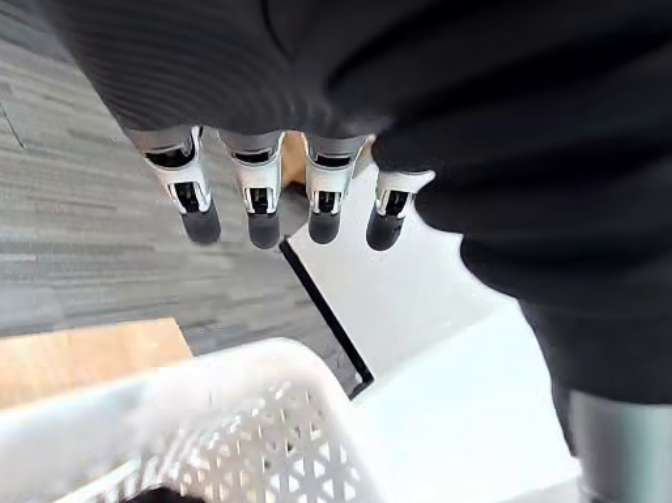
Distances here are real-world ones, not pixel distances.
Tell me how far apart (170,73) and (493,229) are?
6.6cm

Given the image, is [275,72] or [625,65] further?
[275,72]

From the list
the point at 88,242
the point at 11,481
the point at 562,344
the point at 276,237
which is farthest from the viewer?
the point at 88,242

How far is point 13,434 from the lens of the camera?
120 mm

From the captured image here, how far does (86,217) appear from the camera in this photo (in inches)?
35.05

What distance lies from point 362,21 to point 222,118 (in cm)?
5.2

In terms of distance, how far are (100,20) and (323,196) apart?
109 millimetres

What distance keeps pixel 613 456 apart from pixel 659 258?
0.04 m

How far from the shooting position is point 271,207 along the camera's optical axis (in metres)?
0.17

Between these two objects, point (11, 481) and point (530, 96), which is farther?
point (11, 481)

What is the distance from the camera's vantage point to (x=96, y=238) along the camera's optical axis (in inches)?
34.54

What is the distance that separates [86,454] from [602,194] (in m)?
0.18

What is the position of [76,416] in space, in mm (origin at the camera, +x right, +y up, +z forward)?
(-90, -57, 133)

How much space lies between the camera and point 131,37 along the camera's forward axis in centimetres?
6.9

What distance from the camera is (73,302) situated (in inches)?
30.51

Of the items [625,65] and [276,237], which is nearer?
[625,65]

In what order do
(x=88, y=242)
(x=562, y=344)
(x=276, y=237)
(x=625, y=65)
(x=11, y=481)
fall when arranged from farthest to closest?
(x=88, y=242) > (x=276, y=237) > (x=11, y=481) > (x=562, y=344) > (x=625, y=65)

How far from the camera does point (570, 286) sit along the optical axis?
0.06 metres

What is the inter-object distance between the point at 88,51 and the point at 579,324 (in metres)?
0.10

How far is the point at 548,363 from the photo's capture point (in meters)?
0.07

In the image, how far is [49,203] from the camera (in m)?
0.85

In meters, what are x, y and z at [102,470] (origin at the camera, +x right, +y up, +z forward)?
(-0.094, -0.088, 0.154)

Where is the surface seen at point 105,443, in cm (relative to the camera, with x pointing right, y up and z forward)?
(-8.9, -7.4, 14.8)
